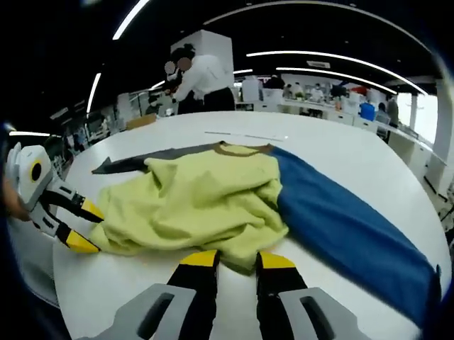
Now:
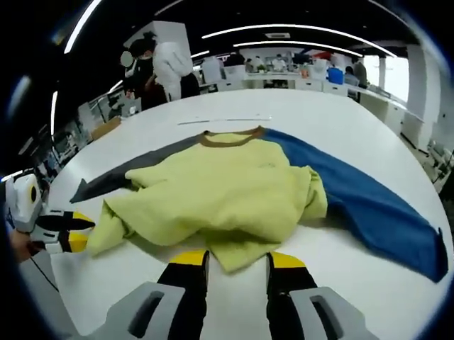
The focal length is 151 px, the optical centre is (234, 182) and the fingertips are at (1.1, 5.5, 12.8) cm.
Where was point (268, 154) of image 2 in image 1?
[266, 167]
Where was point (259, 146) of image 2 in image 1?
[261, 160]
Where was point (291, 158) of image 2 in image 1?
[283, 173]
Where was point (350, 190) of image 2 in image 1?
[337, 208]
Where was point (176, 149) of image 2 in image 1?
[193, 151]
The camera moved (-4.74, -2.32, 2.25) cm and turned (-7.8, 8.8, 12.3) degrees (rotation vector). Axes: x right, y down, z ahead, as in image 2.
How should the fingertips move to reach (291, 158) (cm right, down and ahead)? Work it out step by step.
Same point in image 1: (283, 173)
Lens distortion: small
With the camera's turn undone = (283, 173) rotated by (7.8, -8.8, -12.3) degrees = (254, 145)
Parallax in x = 254 - 291 = -37 px
Pixels from centre = 254 - 234 = 20 px
Depth = (focal length · move right - pixels from centre · move ahead) / parallax = (151 · (-4.74) - 20 · 2.25) / (-37) = (-715.74 - 45) / (-37) = -760.74 / (-37) = 20.6 cm
Right of the camera ≈ 8.3 cm
Down from the camera ≈ -3.5 cm
Offset = (right, down, depth) - fingertips = (8.3, -3.5, 20.6) - (1.1, 5.5, 12.8) = (7.2, -9.0, 7.8) cm
If I closed now, would that point be between the fingertips? no
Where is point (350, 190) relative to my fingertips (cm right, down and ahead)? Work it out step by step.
Same point in image 1: (337, 208)
Lens distortion: too large to triangulate
Depth by eye ≈ 14.6 cm
Right of the camera ≈ 14.4 cm
Down from the camera ≈ 1.0 cm
Offset = (right, down, depth) - fingertips = (14.4, 1.0, 14.6) - (1.1, 5.5, 12.8) = (13.3, -4.5, 1.8) cm
If I closed now, would that point be between the fingertips? no
